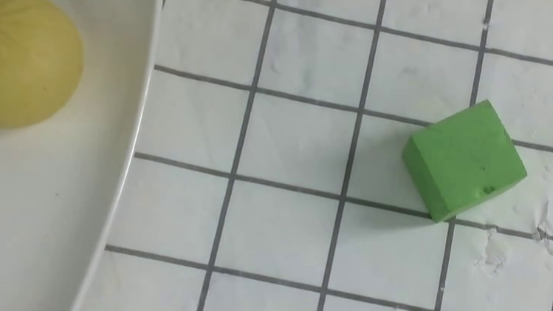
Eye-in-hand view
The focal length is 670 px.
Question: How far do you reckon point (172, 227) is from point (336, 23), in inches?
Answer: approx. 5 inches

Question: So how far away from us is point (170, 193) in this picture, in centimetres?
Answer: approx. 29 centimetres

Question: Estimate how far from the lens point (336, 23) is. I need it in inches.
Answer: approx. 12 inches

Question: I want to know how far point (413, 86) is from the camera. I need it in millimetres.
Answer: approx. 296 millimetres

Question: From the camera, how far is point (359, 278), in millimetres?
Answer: approx. 275 millimetres

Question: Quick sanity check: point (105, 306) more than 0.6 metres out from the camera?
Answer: no

